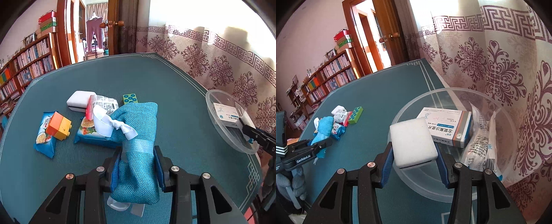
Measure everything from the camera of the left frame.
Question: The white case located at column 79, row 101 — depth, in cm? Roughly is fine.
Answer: About 20 cm from the camera.

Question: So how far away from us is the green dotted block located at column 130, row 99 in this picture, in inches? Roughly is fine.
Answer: Somewhere near 9 in.

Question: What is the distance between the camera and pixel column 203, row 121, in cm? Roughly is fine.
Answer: Depth: 22 cm.

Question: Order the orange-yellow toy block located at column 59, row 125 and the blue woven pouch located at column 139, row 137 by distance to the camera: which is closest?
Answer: The blue woven pouch is closest.

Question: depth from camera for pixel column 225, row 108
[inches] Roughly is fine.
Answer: It's roughly 8 in from the lens.

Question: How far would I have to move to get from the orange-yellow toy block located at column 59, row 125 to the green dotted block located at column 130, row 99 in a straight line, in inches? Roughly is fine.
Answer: Around 6 in.

